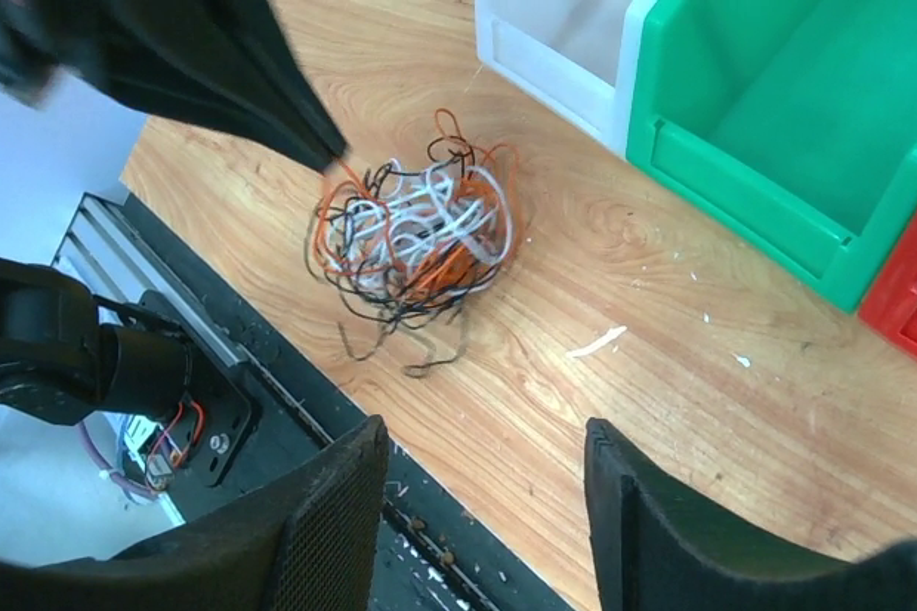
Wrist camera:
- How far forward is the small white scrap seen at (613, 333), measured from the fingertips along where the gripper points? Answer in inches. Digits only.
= 5.0
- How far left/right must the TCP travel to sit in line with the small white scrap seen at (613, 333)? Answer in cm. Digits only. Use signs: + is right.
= +5.4
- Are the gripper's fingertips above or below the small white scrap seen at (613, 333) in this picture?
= below
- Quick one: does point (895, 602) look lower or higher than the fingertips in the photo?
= lower
